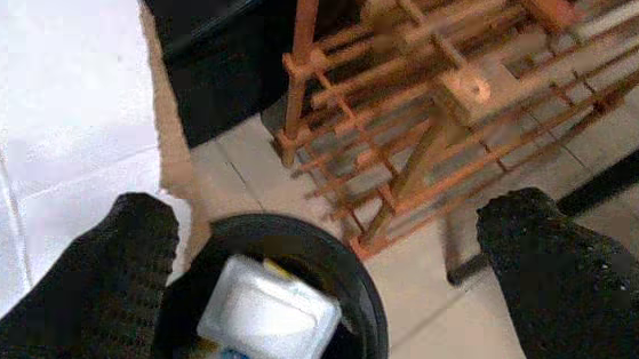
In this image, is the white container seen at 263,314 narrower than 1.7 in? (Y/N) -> N.
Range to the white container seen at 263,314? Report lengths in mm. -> About 542 mm.
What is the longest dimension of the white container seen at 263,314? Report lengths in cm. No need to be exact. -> It's about 15 cm long.
